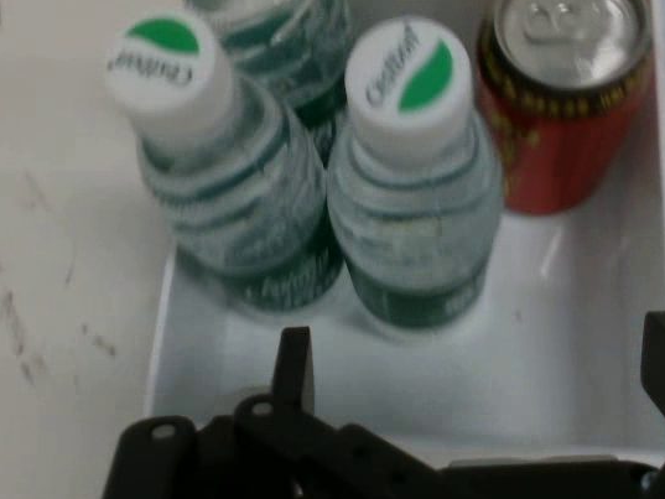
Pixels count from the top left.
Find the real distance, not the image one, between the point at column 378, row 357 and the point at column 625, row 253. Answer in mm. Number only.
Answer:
121
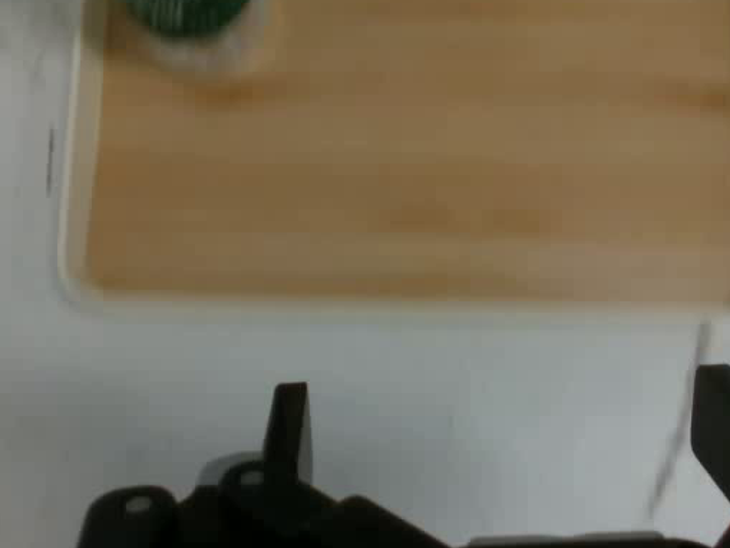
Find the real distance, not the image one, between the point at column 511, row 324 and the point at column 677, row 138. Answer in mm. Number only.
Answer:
116
